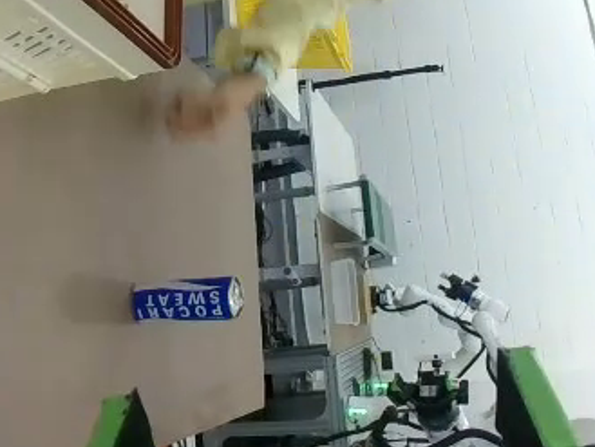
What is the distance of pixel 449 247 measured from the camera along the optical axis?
431.2 centimetres

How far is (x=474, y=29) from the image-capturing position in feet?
14.239

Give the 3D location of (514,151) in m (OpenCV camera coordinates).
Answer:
(1.461, -0.476, 4.229)

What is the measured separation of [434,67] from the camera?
4410 mm

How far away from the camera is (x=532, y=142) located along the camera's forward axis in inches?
165.21

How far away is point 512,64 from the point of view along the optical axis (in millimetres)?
4254

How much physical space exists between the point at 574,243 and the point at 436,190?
998 millimetres

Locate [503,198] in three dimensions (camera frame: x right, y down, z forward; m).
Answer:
(1.377, -0.160, 4.235)

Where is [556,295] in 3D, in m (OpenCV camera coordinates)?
(1.703, 0.490, 4.089)

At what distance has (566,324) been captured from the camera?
405.5 centimetres

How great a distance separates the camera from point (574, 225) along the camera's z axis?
4086 millimetres

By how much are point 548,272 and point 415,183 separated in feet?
3.570

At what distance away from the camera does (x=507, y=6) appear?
14.039 ft

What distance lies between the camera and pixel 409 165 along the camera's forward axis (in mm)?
4434
